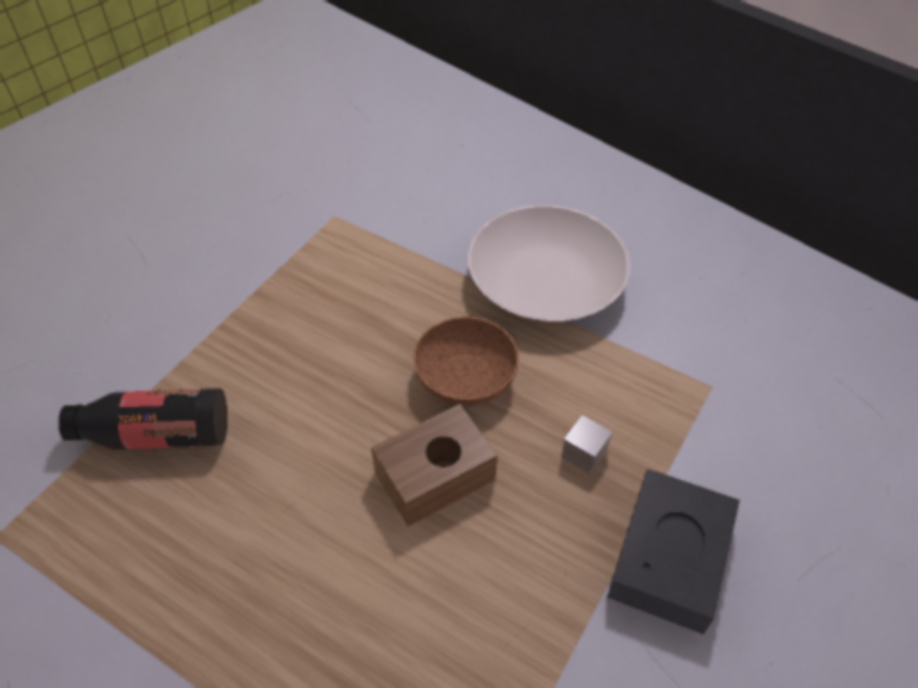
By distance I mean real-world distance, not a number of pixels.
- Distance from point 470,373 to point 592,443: 14 cm
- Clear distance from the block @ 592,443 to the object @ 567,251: 10 cm
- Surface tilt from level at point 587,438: 1 degree
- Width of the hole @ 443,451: 3 cm
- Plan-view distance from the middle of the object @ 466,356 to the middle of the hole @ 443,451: 10 cm
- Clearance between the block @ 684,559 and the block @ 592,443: 4 cm
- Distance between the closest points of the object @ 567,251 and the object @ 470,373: 2 cm
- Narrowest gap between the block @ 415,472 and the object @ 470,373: 1 cm
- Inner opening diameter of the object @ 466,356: 9 cm
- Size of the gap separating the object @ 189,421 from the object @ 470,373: 16 cm
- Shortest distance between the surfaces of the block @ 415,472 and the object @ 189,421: 13 cm
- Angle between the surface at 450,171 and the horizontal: 0 degrees
